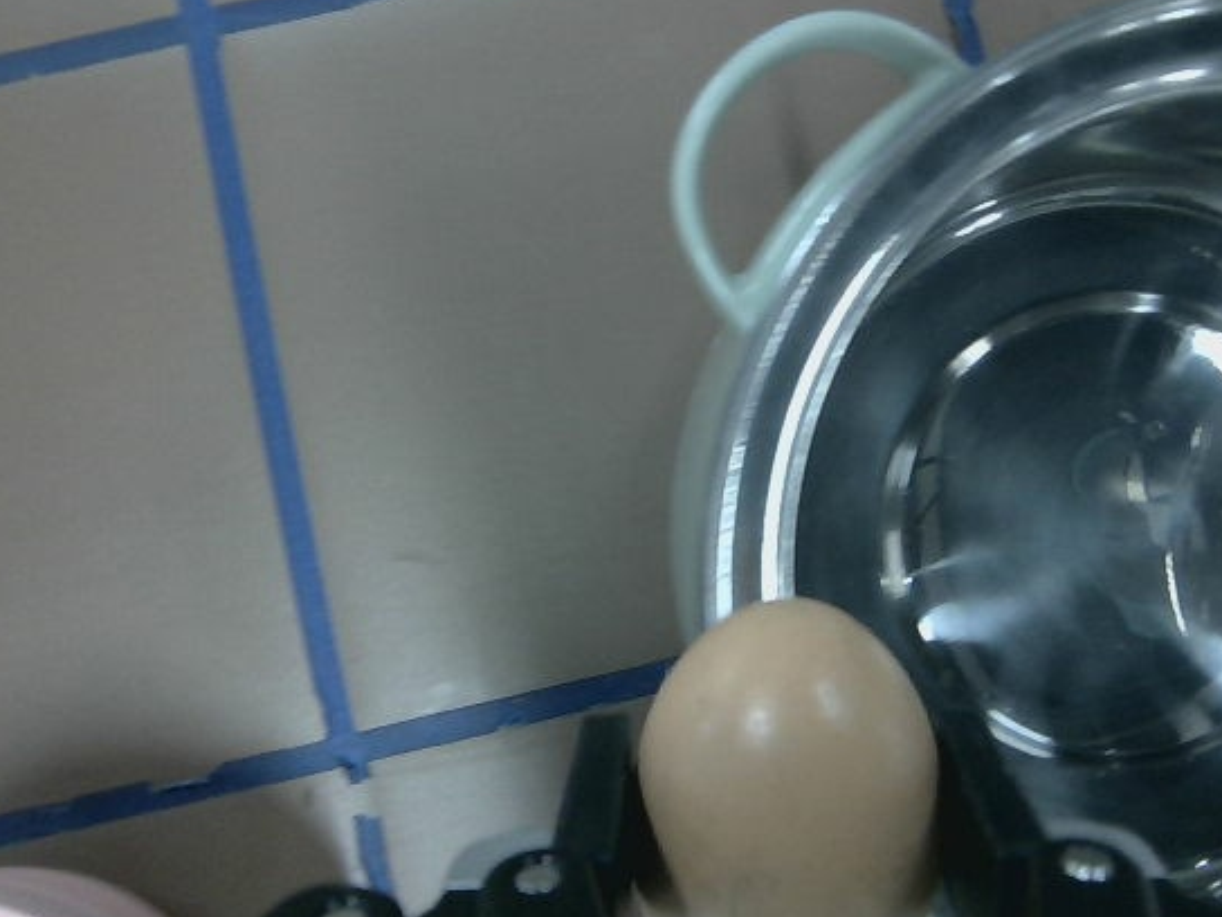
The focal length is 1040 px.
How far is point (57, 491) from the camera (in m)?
0.33
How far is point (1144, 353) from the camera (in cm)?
30.1
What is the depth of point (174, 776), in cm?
33.0
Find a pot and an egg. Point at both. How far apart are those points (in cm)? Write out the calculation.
Pot: at (1054, 396), depth: about 30.0 cm
Egg: at (789, 749), depth: about 13.2 cm
Difference across the image: about 10.2 cm
Depth difference = 30.0 - 13.2 = 16.8 cm
Total distance = sqrt(difference across the image^2 + depth difference^2) = sqrt(10.2^2 + 16.8^2) = 19.7 cm
